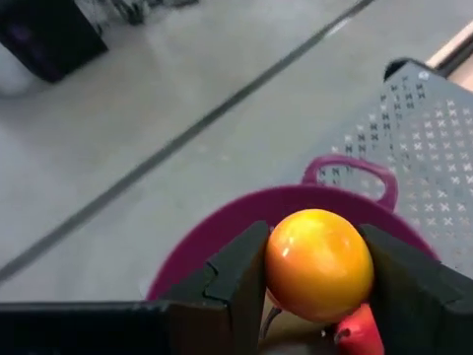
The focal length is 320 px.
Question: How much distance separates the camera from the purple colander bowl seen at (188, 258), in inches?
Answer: Around 6.9 in.

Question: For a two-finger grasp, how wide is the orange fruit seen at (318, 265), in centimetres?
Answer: Close to 2.8 cm.

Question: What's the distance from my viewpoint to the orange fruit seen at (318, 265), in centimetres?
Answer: Close to 7.6 cm.

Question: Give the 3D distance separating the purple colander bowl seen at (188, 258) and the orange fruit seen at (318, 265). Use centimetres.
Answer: I get 11.8 cm.

